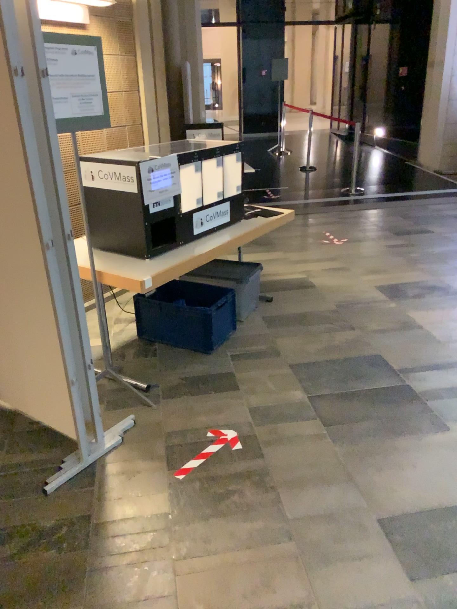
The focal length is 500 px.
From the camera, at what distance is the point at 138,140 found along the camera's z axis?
4.18 metres

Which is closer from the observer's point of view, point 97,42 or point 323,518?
point 323,518

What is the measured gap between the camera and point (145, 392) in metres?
2.83

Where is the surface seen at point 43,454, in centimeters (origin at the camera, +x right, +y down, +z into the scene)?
(-87, 74, 238)

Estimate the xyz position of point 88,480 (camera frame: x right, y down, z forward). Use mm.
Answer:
(-613, 803, 2217)

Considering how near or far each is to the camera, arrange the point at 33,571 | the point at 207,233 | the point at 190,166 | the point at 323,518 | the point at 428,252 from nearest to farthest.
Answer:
the point at 33,571
the point at 323,518
the point at 190,166
the point at 207,233
the point at 428,252

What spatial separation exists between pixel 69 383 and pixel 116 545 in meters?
0.70

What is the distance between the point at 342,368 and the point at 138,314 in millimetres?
1382

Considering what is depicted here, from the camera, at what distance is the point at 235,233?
10.6ft

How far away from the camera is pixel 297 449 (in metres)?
2.36

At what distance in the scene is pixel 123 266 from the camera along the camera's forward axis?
262cm

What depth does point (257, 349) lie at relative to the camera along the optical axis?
10.8 ft

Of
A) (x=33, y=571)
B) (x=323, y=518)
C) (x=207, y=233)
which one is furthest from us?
(x=207, y=233)

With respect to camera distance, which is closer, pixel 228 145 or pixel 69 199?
pixel 69 199

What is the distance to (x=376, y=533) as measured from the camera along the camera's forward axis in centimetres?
190

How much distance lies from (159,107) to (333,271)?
209cm

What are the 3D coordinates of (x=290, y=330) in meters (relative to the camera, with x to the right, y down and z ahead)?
(0.44, 0.23, 3.52)

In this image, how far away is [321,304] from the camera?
3.91 meters

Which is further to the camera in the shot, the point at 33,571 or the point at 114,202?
the point at 114,202

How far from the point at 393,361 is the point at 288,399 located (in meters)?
0.77

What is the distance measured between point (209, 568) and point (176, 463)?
1.86 ft

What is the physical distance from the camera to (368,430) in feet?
8.09

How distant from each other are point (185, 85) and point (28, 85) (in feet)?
11.1
